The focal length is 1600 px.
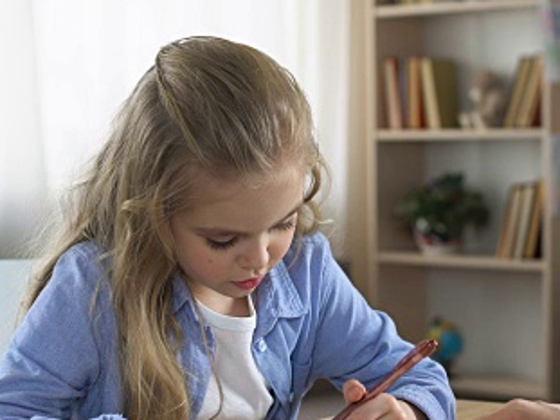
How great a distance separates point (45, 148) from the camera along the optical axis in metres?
4.55

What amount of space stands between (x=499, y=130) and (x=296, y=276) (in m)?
3.19

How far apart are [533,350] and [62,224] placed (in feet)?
12.0

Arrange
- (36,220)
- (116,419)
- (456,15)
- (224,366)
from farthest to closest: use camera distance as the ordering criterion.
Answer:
(456,15) > (36,220) > (224,366) > (116,419)

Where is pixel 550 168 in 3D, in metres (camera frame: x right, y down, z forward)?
(0.85, -0.13, 4.99)

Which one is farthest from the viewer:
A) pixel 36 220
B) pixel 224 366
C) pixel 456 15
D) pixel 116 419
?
pixel 456 15

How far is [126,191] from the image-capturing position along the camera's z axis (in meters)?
1.85

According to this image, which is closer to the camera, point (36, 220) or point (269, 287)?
point (269, 287)

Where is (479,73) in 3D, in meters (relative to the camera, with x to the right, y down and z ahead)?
(0.67, -0.46, 5.34)

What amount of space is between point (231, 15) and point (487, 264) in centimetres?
115

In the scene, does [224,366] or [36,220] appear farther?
[36,220]

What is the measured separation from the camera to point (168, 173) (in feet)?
5.94

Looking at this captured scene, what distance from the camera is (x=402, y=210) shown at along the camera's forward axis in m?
5.43

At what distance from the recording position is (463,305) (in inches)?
222

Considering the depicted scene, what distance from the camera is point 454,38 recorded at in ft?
18.2

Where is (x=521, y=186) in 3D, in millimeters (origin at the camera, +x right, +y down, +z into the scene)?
(785, -76, 5175)

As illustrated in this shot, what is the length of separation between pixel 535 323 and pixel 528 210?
49 centimetres

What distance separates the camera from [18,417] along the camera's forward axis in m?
1.67

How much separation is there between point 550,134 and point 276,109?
3253 millimetres

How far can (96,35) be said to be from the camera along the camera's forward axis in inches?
184

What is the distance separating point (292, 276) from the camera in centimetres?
202

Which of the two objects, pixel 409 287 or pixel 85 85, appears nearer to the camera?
pixel 85 85

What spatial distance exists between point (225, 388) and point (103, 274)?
0.21 metres
